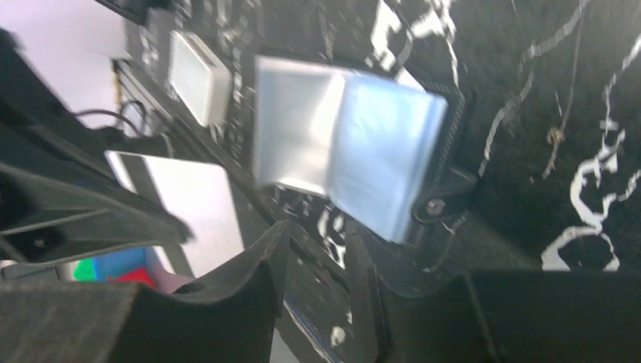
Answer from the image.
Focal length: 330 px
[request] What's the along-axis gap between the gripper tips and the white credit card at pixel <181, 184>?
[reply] 0.9 cm
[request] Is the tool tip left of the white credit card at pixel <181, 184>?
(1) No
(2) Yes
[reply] 1
